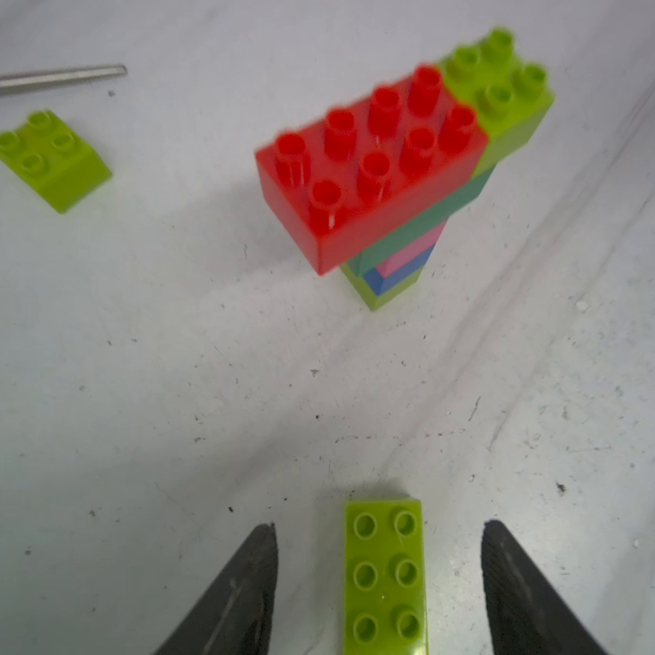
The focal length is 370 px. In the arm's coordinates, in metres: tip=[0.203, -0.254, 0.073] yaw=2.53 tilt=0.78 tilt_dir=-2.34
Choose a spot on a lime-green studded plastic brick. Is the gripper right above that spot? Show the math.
Lime-green studded plastic brick: pixel (42, 151)
Where the gripper would land: (354, 512)
Gap right in the picture ≈ -0.135 m
Gap up in the picture ≈ 0.134 m
Picture right, in the arm's axes = (cos(yaw), sin(yaw)) = (cos(2.53), sin(2.53)) = (-0.819, 0.574)
Picture up, in the arm's axes = (-sin(yaw), cos(yaw)) = (-0.574, -0.819)
Move = gap right × picture right + gap up × picture up = -0.135 × (-0.819, 0.574) + 0.134 × (-0.574, -0.819) = (0.034, -0.187) m
Target = tip + move = (0.203, -0.254) + (0.034, -0.187) = (0.237, -0.441) m
Distance to move = √(0.034² + (-0.187)²) = 0.190 m
Lined up (within 0.02 m)? 0.190 ≥ 0.02, so no
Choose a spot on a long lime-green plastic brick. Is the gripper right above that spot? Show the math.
Long lime-green plastic brick: pixel (489, 78)
Where the gripper would land: (354, 512)
Gap right in the picture ≈ 0.029 m
Gap up in the picture ≈ 0.116 m
Picture right, in the arm's axes = (cos(yaw), sin(yaw)) = (cos(2.53), sin(2.53)) = (-0.819, 0.574)
Picture up, in the arm's axes = (-sin(yaw), cos(yaw)) = (-0.574, -0.819)
Move = gap right × picture right + gap up × picture up = 0.029 × (-0.819, 0.574) + 0.116 × (-0.574, -0.819) = (-0.090, -0.078) m
Target = tip + move = (0.203, -0.254) + (-0.090, -0.078) = (0.113, -0.332) m
Distance to move = √((-0.090)² + (-0.078)²) = 0.119 m
Lined up (within 0.02 m)? 0.119 ≥ 0.02, so no
